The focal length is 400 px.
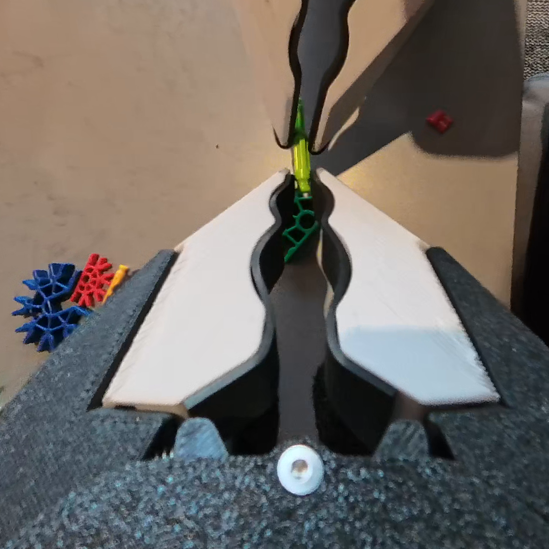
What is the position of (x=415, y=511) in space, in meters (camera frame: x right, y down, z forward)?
(0.017, 0.028, 0.051)

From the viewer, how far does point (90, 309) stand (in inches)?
7.39

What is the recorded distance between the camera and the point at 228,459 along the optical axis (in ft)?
0.199

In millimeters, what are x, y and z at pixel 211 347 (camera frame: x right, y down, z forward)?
(-11, 12, 76)

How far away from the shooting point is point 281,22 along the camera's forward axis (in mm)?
110

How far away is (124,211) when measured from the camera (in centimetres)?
18.6

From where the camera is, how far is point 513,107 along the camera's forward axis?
0.148m

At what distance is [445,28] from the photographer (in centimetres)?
15.5

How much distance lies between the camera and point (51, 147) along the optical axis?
196 millimetres

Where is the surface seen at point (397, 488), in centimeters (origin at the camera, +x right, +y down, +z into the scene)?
(1.6, 2.6, 5.3)

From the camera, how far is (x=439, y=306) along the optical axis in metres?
0.079

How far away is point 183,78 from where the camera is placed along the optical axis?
0.597 ft

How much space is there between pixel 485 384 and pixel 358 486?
1.13 inches
